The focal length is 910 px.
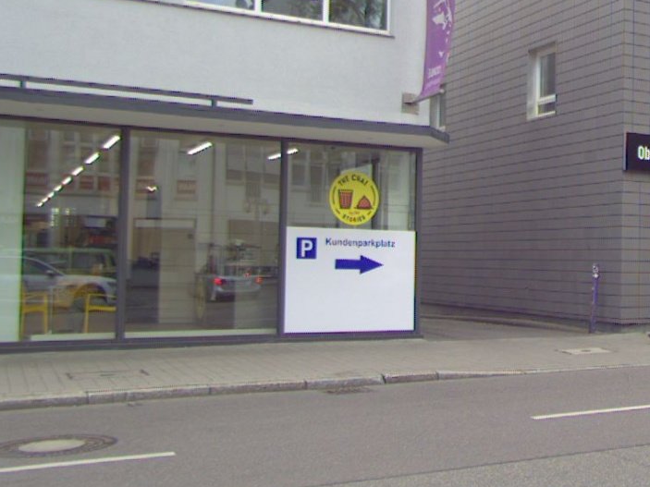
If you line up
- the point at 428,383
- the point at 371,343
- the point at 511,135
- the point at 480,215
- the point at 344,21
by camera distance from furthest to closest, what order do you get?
the point at 480,215, the point at 511,135, the point at 344,21, the point at 371,343, the point at 428,383

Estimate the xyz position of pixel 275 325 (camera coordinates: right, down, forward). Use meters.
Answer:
(-0.67, 1.16, 13.93)

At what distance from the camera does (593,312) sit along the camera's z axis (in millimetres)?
16202

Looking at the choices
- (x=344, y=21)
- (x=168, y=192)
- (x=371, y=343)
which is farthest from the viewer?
(x=168, y=192)

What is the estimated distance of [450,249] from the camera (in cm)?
2180

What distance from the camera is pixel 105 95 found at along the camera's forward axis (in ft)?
38.8

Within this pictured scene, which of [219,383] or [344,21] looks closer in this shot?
[219,383]

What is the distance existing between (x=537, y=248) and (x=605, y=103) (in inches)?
133

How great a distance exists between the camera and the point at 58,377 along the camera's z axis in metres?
10.2

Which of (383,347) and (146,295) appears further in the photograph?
(146,295)

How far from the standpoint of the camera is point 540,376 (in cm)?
1000

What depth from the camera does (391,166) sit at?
14805mm

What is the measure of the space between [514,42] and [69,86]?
10.3 meters

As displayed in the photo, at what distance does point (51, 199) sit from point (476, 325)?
27607 millimetres

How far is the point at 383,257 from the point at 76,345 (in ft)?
15.0

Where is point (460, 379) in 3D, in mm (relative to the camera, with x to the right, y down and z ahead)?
(1514, 1458, 10051)

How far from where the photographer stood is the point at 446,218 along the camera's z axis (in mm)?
22055

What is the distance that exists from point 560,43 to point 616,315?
5344mm

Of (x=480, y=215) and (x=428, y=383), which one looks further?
(x=480, y=215)

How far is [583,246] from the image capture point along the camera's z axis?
16.4 meters

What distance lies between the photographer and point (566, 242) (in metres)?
17.0

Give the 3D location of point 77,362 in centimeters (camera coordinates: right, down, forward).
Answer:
(-275, 131, 1137)

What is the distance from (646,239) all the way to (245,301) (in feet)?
23.4
